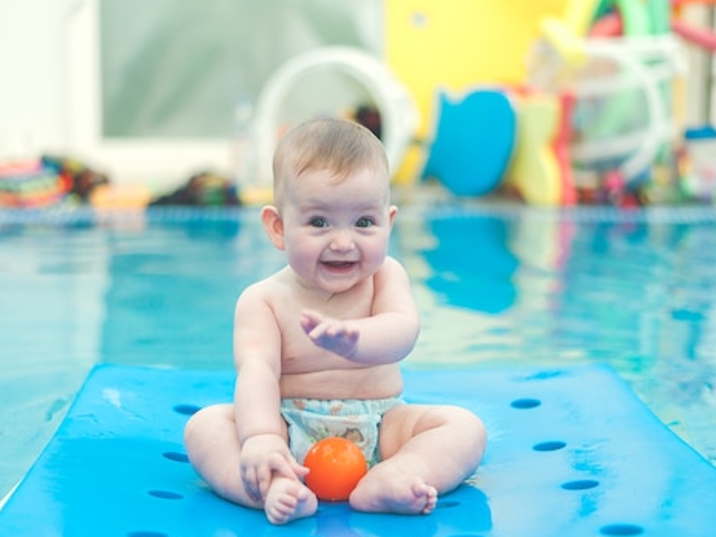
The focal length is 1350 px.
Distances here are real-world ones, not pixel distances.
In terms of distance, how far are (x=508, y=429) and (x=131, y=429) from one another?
0.51 meters

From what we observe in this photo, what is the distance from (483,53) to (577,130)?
904 mm

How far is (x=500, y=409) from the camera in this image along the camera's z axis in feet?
6.43

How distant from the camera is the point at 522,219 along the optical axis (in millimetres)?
4828

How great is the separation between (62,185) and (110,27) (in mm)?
1108

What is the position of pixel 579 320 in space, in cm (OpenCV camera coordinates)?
(47, 11, 289)

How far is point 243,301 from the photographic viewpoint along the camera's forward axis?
5.64ft

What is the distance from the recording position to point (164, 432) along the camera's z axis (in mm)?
1814

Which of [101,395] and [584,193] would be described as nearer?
[101,395]

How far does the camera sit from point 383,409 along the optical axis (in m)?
1.72

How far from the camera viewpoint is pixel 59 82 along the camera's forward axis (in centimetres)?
611

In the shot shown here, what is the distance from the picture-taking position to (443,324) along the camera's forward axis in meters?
2.82

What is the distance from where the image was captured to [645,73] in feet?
16.7

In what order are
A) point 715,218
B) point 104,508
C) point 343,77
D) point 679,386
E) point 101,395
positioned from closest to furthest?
point 104,508, point 101,395, point 679,386, point 715,218, point 343,77

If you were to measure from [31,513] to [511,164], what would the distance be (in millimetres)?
4281

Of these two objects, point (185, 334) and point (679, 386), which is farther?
point (185, 334)

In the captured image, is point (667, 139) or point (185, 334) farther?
point (667, 139)

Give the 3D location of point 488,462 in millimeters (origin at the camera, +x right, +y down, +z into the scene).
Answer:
(167, 248, 1729)

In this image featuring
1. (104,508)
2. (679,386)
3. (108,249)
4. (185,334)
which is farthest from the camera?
(108,249)

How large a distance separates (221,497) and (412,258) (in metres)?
2.29

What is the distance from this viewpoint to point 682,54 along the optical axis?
5.92 m

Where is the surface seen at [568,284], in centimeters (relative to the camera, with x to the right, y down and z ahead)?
(53, 4, 338)

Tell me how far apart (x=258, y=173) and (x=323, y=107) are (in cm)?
70
